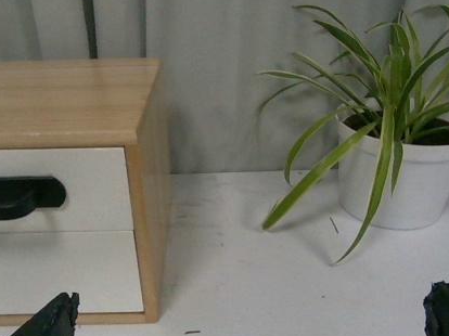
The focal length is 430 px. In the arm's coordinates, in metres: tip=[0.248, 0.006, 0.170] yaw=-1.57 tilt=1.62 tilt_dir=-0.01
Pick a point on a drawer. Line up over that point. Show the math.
Drawer: at (95, 168)
Going straight down, the gripper lands: below the image
Offset right in the image ≈ -0.091 m
Offset up in the image ≈ 0.238 m
Image right, in the arm's axes = (cos(yaw), sin(yaw)) = (cos(-1.57), sin(-1.57)) = (0.001, -1.000)
Image up, in the arm's axes = (-sin(yaw), cos(yaw)) = (1.000, 0.001)
Move = offset right · image right + offset up · image up = -0.091 · (0.001, -1.000) + 0.238 · (1.000, 0.001) = (0.238, 0.091) m
New position = tip + move = (0.248, 0.006) + (0.238, 0.091) = (0.486, 0.097) m
Length of the move = √(0.238² + 0.091²) = 0.255 m
Lined up to begin with (within 0.02 m)? 0.255 ≥ 0.02, so no
